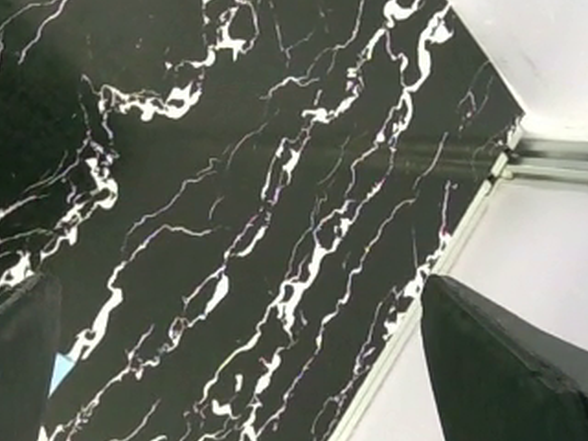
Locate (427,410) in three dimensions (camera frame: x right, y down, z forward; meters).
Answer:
(0.101, 0.145, 0.563)

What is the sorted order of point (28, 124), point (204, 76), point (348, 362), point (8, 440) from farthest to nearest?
point (348, 362) > point (204, 76) > point (28, 124) > point (8, 440)

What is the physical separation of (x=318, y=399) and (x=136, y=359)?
0.150 metres

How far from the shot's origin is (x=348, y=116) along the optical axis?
1.673 feet

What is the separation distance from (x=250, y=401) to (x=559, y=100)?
33.7 cm

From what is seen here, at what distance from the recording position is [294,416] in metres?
0.516

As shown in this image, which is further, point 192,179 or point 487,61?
point 487,61

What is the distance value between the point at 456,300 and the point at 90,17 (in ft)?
1.079

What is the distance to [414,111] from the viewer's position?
54.5 centimetres

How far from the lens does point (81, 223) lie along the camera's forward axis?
0.408 meters

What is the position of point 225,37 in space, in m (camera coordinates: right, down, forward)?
(-0.044, -0.115, 0.446)

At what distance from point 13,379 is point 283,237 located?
377 mm

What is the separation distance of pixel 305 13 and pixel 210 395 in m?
0.261

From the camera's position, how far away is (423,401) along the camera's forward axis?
1.865 feet

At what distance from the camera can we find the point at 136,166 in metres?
0.424

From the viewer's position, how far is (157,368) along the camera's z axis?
1.472 ft

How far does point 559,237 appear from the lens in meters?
0.588

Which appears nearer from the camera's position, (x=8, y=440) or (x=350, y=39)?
(x=8, y=440)

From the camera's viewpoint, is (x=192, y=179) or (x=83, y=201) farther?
(x=192, y=179)

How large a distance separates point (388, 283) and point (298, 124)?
0.147 m

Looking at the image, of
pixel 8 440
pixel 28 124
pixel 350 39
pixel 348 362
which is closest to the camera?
pixel 8 440

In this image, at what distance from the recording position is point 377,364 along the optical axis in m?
0.557

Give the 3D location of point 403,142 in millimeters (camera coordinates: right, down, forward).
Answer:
(81, -59, 543)
